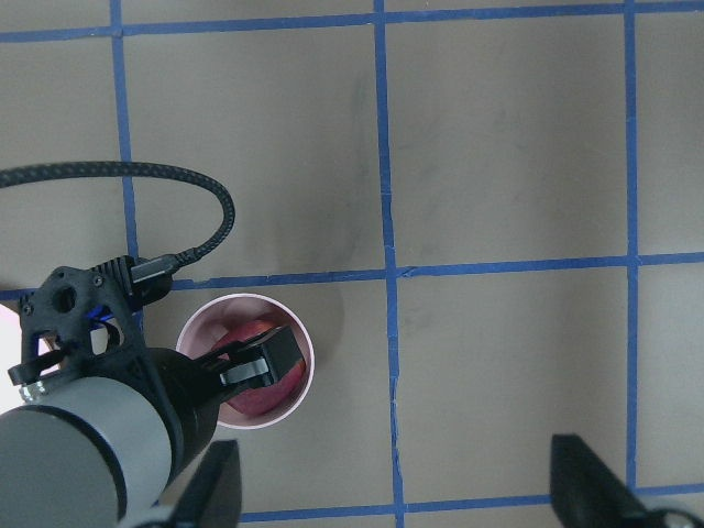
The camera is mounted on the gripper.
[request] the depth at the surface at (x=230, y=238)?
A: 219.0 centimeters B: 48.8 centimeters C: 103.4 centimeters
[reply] B
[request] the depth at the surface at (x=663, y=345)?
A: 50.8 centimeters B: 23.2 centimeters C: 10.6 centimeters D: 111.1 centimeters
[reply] A
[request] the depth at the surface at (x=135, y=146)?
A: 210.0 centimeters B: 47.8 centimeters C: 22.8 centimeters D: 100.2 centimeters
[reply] B
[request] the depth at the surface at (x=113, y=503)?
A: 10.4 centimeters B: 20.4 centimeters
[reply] B
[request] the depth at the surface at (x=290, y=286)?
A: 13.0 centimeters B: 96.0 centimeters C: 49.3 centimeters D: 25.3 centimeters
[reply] C
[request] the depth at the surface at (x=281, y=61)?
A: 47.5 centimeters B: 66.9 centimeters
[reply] A
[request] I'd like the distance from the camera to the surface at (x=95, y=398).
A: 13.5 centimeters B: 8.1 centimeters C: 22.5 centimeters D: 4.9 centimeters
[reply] C
